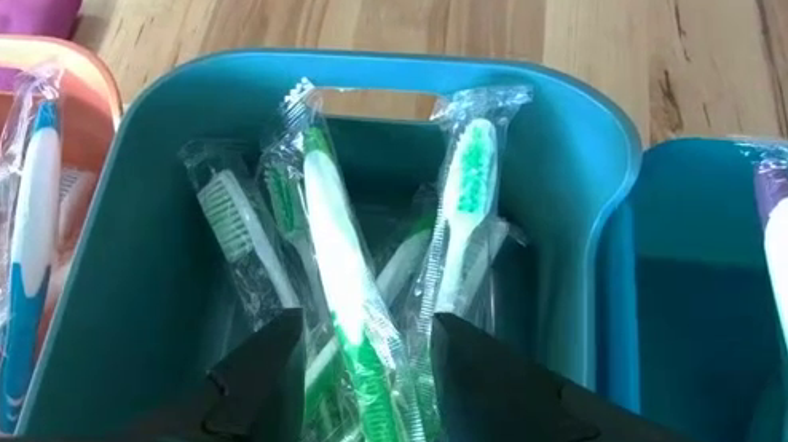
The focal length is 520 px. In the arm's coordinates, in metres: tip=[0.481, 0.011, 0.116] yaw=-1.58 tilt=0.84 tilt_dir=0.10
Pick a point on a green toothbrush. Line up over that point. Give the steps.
Green toothbrush: at (343, 307)
Going straight down, the gripper lands at: (375, 381)
Gap right in the picture ≈ -0.008 m
Gap up in the picture ≈ 0.021 m
Picture right, in the arm's axes = (cos(yaw), sin(yaw)) = (cos(-1.58), sin(-1.58)) = (-0.009, -1.000)
Picture up, in the arm's axes = (-sin(yaw), cos(yaw)) = (1.000, -0.009)
Move = gap right × picture right + gap up × picture up = -0.008 × (-0.009, -1.000) + 0.021 × (1.000, -0.009) = (0.021, 0.008) m
Target = tip + move = (0.481, 0.011) + (0.021, 0.008) = (0.502, 0.019) m
Distance to move = √(0.021² + 0.008²) = 0.022 m
Lined up before the move (within 0.02 m)? 0.022 ≥ 0.02, so no
